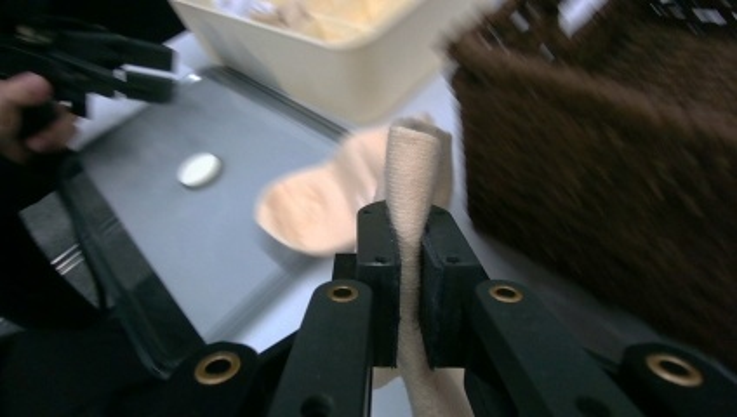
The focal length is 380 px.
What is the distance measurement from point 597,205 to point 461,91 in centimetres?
7.2

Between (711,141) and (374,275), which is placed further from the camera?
(711,141)

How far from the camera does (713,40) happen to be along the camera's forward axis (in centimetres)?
28.0

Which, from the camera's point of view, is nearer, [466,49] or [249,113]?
[466,49]

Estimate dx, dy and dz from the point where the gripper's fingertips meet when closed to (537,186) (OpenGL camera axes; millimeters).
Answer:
(67, 16, -55)

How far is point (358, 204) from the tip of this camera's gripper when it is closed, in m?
0.130

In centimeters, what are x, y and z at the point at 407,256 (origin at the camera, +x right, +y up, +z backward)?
(1.0, -1.2, -9.1)

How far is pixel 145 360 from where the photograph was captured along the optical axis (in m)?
0.219

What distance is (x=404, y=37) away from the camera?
27.2 centimetres

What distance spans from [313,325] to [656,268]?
0.155m

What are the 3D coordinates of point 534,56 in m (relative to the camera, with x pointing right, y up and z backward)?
(0.083, 0.075, -0.186)

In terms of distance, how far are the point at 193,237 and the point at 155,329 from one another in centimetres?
6.8

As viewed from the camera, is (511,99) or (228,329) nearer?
(511,99)

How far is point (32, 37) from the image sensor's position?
0.293 meters

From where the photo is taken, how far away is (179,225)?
285 mm

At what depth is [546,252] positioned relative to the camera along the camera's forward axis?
193 millimetres

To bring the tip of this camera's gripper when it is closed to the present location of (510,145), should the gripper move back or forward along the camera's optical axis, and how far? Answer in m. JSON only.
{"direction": "forward", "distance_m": 0.048}

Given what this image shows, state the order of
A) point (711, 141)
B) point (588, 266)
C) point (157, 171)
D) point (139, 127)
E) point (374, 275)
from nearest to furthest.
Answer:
point (374, 275)
point (711, 141)
point (588, 266)
point (157, 171)
point (139, 127)

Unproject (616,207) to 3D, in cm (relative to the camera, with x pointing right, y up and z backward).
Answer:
(9.6, 0.0, -14.4)

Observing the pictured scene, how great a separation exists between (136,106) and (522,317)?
1.522 feet

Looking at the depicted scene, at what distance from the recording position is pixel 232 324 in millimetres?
224

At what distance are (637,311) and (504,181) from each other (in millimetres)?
85

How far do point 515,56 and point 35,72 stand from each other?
1.112 ft

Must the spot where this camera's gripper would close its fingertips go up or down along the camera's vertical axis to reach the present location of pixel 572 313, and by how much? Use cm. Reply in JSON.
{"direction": "down", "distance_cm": 4.6}

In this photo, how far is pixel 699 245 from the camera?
0.129 metres

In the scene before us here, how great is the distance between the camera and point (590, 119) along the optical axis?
0.395ft

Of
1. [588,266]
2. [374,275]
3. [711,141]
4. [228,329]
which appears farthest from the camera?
[228,329]
